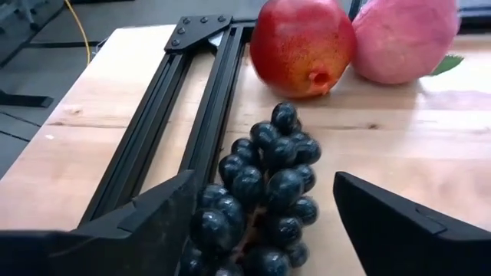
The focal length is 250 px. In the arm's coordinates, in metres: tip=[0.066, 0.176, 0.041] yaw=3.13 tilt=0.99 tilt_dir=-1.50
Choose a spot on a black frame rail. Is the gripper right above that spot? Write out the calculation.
Black frame rail: at (210, 113)
Spot straight below the gripper: (272, 202)
Offset right in the image ≈ -0.046 m
Offset up in the image ≈ 0.088 m
Image right, in the arm's axes = (cos(yaw), sin(yaw)) = (cos(3.13), sin(3.13)) = (-1.000, 0.012)
Image up, in the arm's axes = (-sin(yaw), cos(yaw)) = (-0.012, -1.000)
Move = offset right × image right + offset up × image up = -0.046 × (-1.000, 0.012) + 0.088 × (-0.012, -1.000) = (0.045, -0.089) m
New position = tip + move = (0.066, 0.176) + (0.045, -0.089) = (0.111, 0.087) m
Distance to move = √(0.045² + (-0.089)²) = 0.100 m
Lined up (within 0.02 m)? 0.100 ≥ 0.02, so no
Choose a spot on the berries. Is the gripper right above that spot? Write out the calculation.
Berries: at (211, 225)
Spot straight below the gripper: (272, 202)
Offset right in the image ≈ -0.028 m
Offset up in the image ≈ -0.013 m
Image right, in the arm's axes = (cos(yaw), sin(yaw)) = (cos(3.13), sin(3.13)) = (-1.000, 0.012)
Image up, in the arm's axes = (-sin(yaw), cos(yaw)) = (-0.012, -1.000)
Move = offset right × image right + offset up × image up = -0.028 × (-1.000, 0.012) + (-0.013) × (-0.012, -1.000) = (0.028, 0.013) m
New position = tip + move = (0.066, 0.176) + (0.028, 0.013) = (0.094, 0.189) m
Distance to move = √(0.028² + 0.013²) = 0.031 m
Lined up (within 0.02 m)? 0.031 ≥ 0.02, so no
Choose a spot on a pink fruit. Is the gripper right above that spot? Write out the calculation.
Pink fruit: at (403, 38)
Spot straight below the gripper: (272, 202)
Offset right in the image ≈ 0.099 m
Offset up in the image ≈ 0.108 m
Image right, in the arm's axes = (cos(yaw), sin(yaw)) = (cos(3.13), sin(3.13)) = (-1.000, 0.012)
Image up, in the arm's axes = (-sin(yaw), cos(yaw)) = (-0.012, -1.000)
Move = offset right × image right + offset up × image up = 0.099 × (-1.000, 0.012) + 0.108 × (-0.012, -1.000) = (-0.100, -0.107) m
New position = tip + move = (0.066, 0.176) + (-0.100, -0.107) = (-0.034, 0.069) m
Distance to move = √((-0.100)² + (-0.107)²) = 0.146 m
Lined up (within 0.02 m)? 0.146 ≥ 0.02, so no
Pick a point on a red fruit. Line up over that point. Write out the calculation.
Red fruit: at (302, 46)
Spot straight below the gripper: (272, 202)
Offset right in the image ≈ 0.029 m
Offset up in the image ≈ 0.105 m
Image right, in the arm's axes = (cos(yaw), sin(yaw)) = (cos(3.13), sin(3.13)) = (-1.000, 0.012)
Image up, in the arm's axes = (-sin(yaw), cos(yaw)) = (-0.012, -1.000)
Move = offset right × image right + offset up × image up = 0.029 × (-1.000, 0.012) + 0.105 × (-0.012, -1.000) = (-0.030, -0.105) m
New position = tip + move = (0.066, 0.176) + (-0.030, -0.105) = (0.036, 0.071) m
Distance to move = √((-0.030)² + (-0.105)²) = 0.109 m
Already lined up (within 0.02 m)? 0.109 ≥ 0.02, so no
